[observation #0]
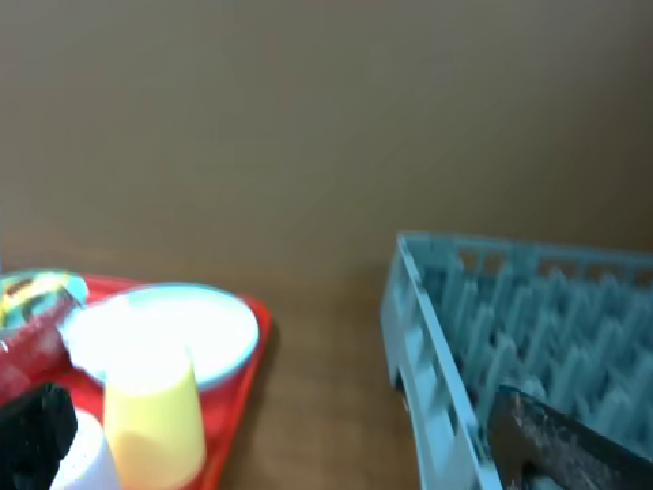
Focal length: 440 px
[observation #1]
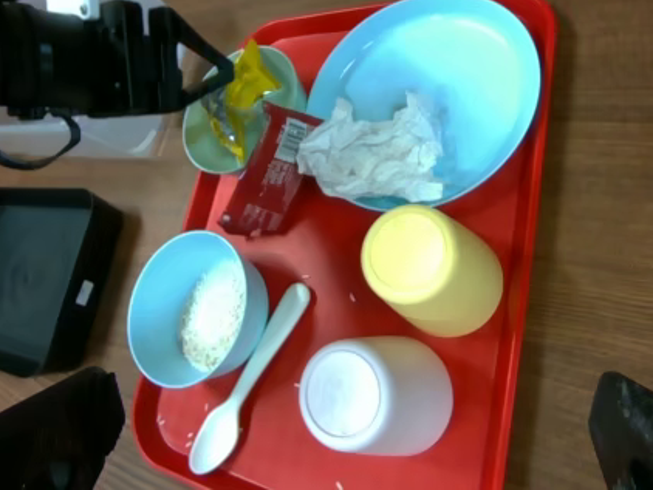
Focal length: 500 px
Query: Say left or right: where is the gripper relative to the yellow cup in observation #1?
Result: left
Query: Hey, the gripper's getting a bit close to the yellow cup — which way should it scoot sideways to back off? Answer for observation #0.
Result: right
